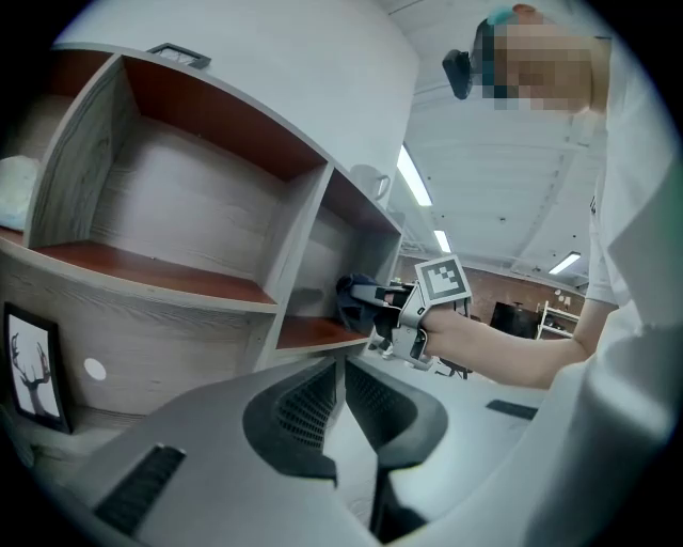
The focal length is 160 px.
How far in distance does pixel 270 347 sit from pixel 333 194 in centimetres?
27.9

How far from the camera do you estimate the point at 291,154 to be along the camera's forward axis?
19.2 cm

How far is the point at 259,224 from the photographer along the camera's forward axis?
0.879 feet

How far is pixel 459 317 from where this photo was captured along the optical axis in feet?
0.642

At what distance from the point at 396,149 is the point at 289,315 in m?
0.701

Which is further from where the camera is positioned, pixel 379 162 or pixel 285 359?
pixel 379 162

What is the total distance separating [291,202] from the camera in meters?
0.237

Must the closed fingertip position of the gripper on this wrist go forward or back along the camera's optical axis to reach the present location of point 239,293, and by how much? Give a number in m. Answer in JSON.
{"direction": "forward", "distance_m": 0.072}

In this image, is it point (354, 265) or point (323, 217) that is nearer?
point (323, 217)

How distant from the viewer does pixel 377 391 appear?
74 mm

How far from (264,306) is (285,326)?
12.8 centimetres

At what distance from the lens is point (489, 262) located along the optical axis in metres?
3.645

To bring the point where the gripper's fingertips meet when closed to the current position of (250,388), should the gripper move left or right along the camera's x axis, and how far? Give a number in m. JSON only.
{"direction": "left", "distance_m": 0.052}

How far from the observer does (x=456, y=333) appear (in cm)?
18.9

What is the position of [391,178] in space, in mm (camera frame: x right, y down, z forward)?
(182, -358, 532)

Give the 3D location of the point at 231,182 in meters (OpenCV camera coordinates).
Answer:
(-0.185, -0.155, 0.215)

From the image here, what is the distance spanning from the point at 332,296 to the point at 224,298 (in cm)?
31.2

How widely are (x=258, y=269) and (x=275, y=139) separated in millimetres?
205

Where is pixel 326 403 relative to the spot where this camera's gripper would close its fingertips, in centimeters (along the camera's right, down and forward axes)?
(-1.9, 3.2, -1.9)

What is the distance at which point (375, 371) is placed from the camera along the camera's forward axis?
0.083 metres

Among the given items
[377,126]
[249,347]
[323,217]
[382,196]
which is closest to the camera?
[249,347]

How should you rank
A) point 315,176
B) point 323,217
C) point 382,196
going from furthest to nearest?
point 323,217 > point 382,196 > point 315,176

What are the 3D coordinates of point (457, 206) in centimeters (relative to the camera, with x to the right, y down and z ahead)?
(207.1, -123.7, 240.8)

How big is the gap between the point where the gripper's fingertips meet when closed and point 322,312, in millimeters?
329

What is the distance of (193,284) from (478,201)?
3280mm

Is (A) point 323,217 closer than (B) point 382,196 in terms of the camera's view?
No

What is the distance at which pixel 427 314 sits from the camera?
211mm
